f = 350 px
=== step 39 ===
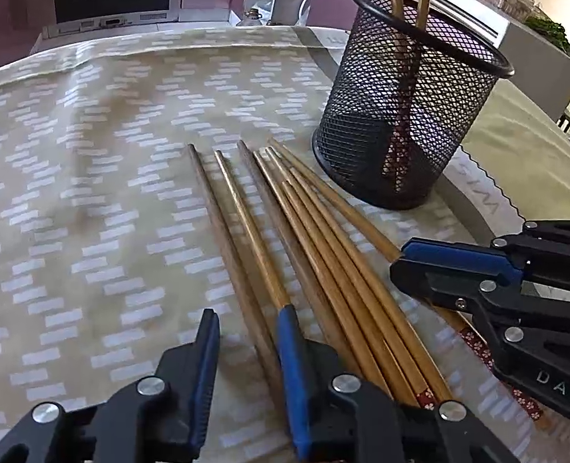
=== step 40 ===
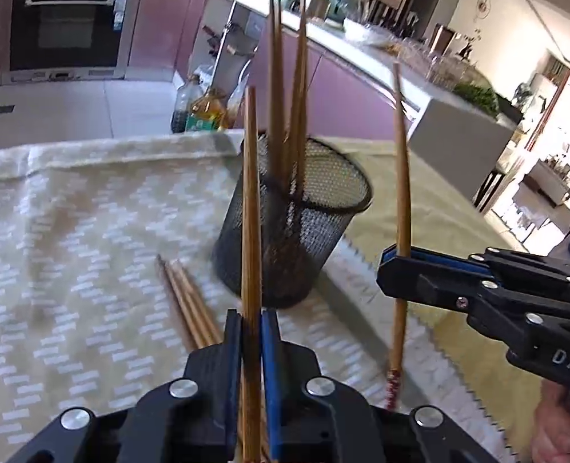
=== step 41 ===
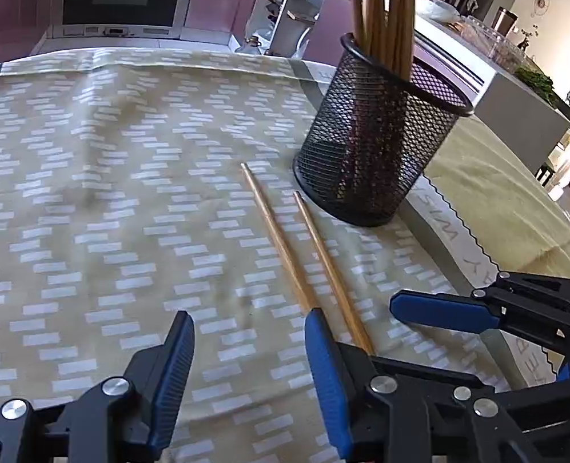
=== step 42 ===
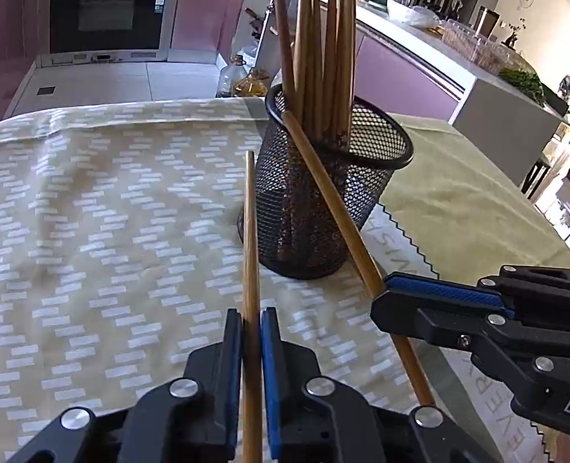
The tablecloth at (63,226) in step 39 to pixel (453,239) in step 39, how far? 20.4 cm.
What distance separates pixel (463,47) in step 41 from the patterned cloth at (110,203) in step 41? 83.9 cm.
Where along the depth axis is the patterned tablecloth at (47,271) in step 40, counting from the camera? 19.5 cm.
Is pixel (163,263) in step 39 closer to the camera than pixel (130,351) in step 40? Yes.
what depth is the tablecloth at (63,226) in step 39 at 13.6 cm.
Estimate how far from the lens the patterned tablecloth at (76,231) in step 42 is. 19.7 cm.
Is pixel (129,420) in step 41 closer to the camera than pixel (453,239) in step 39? Yes.
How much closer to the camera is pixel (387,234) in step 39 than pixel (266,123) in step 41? 8.7 cm.
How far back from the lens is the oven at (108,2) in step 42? 164.4 cm.
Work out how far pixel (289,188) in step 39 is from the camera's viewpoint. 17.8 cm.
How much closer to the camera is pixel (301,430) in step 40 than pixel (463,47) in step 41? 60.3 cm.
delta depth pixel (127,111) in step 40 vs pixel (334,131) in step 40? 79.3 cm.
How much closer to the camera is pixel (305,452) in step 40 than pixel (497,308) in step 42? 4.7 cm.
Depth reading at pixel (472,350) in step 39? 14.7 cm.
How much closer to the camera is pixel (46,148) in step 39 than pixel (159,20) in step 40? 174.1 cm.
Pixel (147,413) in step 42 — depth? 6.6 cm.
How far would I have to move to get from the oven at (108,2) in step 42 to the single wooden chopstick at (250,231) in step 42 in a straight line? 232.3 cm.
